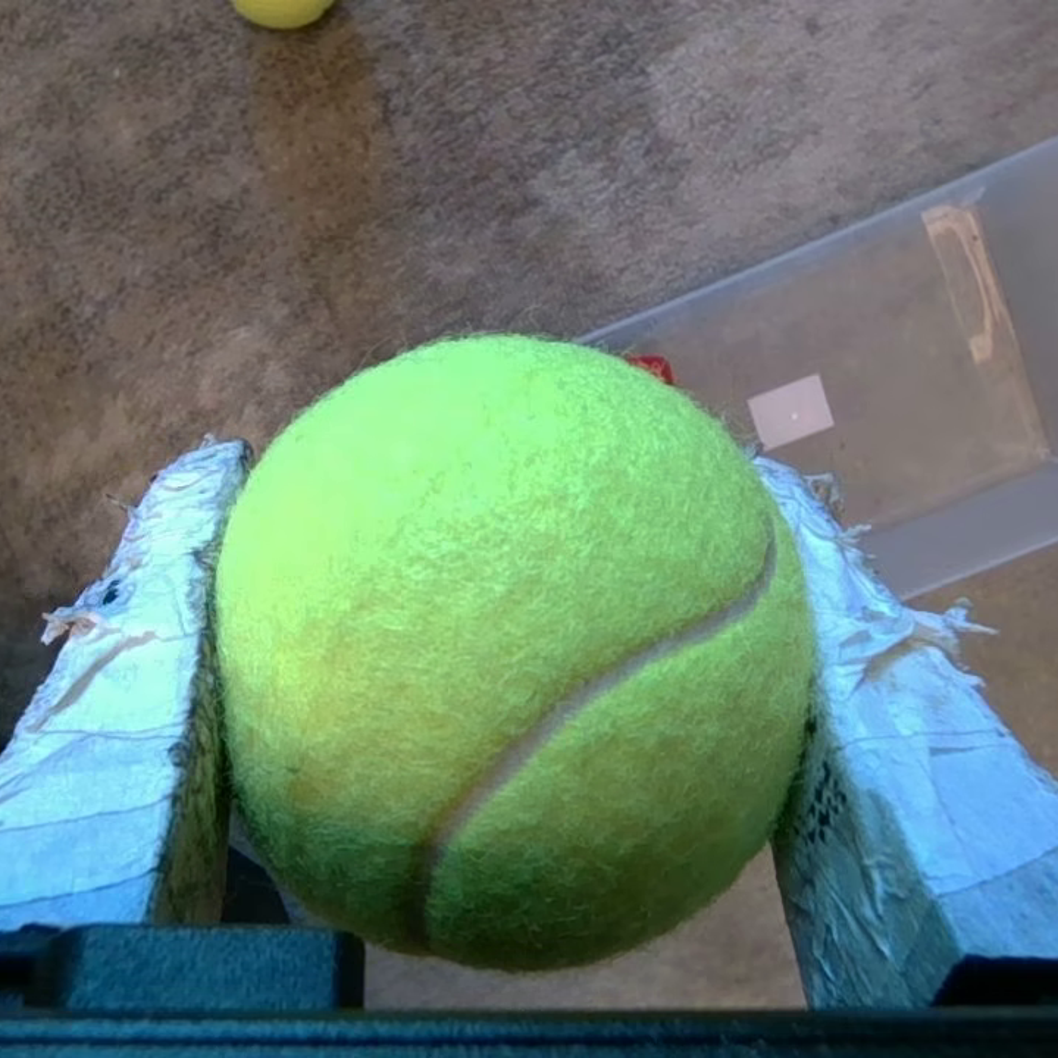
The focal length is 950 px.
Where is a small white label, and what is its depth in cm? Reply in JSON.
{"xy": [789, 409], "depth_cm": 51.7}
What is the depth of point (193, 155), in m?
0.503
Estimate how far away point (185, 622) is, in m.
0.082
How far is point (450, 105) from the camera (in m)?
0.495
